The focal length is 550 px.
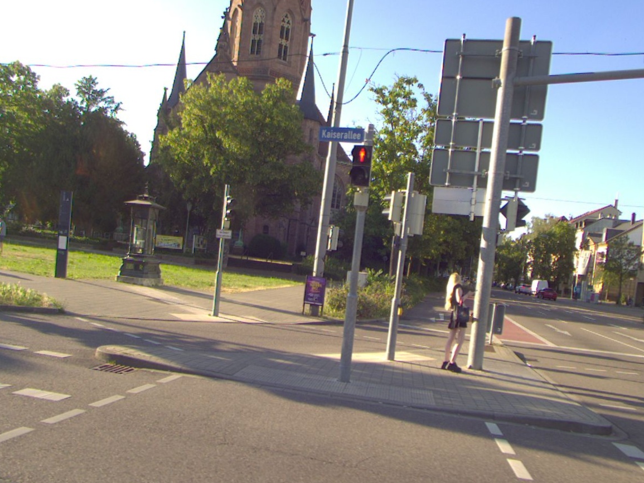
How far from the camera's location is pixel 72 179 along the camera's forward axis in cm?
4705

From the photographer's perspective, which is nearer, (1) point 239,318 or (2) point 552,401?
(2) point 552,401

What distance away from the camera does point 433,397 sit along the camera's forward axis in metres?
7.38

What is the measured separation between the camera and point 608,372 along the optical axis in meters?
12.4

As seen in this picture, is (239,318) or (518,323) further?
(518,323)

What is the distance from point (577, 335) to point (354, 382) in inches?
669

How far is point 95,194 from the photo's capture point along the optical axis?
48031mm

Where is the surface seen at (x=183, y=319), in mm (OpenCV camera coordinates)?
(-3532, 1919, 13751)

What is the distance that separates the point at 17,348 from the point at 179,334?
3.64 m

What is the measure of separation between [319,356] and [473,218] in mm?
3978

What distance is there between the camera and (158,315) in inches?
544

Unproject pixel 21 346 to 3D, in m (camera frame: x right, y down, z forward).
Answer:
(-4.37, 1.46, 7.80)

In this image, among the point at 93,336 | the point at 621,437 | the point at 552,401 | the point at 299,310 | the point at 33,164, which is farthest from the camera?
the point at 33,164

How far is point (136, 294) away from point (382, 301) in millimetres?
9475

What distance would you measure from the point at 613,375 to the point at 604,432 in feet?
20.8

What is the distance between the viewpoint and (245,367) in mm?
7901

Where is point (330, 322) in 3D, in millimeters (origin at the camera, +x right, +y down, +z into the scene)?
(267, 2465, 17193)

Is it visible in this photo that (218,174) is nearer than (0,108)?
Yes

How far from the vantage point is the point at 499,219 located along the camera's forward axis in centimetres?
1046

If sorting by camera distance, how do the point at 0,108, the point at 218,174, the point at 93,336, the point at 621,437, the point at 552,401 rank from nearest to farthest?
the point at 621,437 < the point at 552,401 < the point at 93,336 < the point at 218,174 < the point at 0,108

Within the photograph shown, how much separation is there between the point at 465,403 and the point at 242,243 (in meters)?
55.9

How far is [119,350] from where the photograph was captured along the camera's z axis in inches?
307

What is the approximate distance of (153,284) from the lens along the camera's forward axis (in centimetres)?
1981
